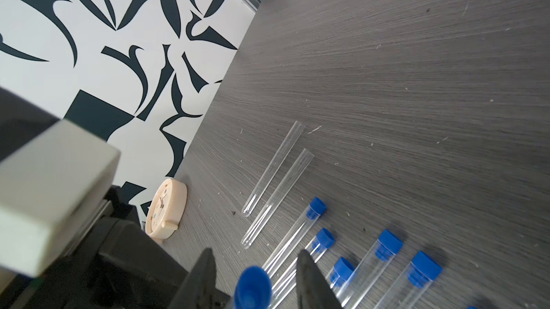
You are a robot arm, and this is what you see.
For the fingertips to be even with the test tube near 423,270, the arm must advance 4.1 cm.
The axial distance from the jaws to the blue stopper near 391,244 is 6.2 cm.
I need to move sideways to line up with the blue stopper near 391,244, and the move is 10.1 cm right.
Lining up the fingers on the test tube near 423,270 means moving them 11.2 cm right and 6.8 cm down.
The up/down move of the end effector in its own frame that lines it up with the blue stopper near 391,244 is 7.0 cm down.
